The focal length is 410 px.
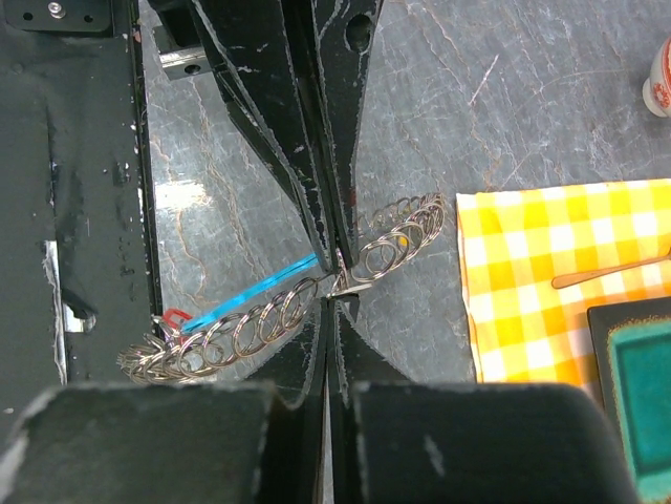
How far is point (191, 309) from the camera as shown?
0.32 meters

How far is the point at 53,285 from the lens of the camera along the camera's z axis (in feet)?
0.95

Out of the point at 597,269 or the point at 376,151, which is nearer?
the point at 376,151

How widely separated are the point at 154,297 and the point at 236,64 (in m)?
0.25

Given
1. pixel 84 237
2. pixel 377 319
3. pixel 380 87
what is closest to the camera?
pixel 84 237

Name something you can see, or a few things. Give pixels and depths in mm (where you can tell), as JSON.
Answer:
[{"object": "red tag", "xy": [173, 315], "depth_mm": 310}, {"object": "cyan-blue strip", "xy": [246, 294]}, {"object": "keyring", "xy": [262, 326]}]

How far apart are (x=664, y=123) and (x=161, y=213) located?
1.733ft

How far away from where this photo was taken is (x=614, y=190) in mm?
412

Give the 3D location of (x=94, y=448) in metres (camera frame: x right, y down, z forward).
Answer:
(-0.018, 0.015, 0.031)

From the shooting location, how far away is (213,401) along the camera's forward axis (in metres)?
0.03

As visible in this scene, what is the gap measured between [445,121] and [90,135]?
0.30 meters

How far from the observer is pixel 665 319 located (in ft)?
1.30

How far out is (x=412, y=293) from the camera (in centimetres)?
35.7

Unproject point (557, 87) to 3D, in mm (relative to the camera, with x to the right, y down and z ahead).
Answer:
(231, -171, 420)

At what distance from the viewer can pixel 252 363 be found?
0.32 m

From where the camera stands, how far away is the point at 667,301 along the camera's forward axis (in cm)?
39.1

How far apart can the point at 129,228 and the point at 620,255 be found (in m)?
0.46
